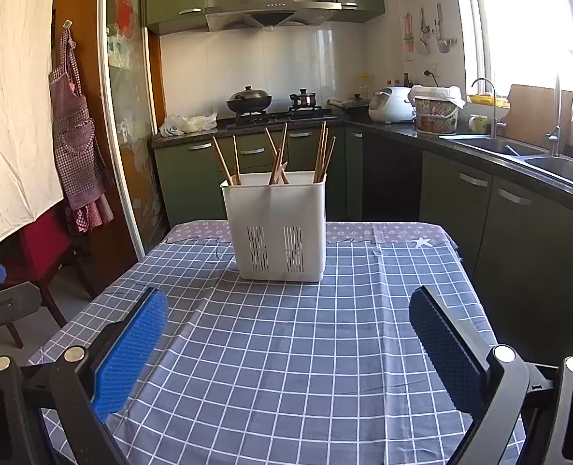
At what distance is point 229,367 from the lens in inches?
12.29

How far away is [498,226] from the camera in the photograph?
0.736 metres

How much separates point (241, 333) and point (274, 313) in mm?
55

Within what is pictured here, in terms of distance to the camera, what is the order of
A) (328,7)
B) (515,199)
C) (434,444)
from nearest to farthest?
(434,444)
(515,199)
(328,7)

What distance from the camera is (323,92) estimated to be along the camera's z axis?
2.244 metres

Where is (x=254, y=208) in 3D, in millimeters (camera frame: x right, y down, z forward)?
(-44, -32, 406)

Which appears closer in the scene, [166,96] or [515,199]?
[515,199]

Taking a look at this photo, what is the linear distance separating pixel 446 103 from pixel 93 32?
5.326ft

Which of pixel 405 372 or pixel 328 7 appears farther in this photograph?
pixel 328 7

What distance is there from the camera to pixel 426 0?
1321 millimetres

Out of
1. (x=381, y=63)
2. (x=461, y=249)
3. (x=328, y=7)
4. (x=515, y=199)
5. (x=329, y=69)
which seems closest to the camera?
(x=515, y=199)

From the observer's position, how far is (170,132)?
1.883 m

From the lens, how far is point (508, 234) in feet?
2.288

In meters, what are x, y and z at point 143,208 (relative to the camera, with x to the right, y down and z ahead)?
(-0.809, -0.123, 1.543)

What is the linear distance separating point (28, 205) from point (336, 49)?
238.5 cm

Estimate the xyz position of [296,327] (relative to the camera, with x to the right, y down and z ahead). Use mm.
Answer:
(13, 121, 365)

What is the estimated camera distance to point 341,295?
418 mm

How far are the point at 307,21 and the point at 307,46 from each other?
0.224m

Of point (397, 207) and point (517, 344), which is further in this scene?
point (397, 207)

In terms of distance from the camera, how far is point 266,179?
445 mm

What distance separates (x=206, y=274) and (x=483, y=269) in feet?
2.843

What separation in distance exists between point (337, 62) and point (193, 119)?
50.25 inches

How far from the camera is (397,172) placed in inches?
52.36
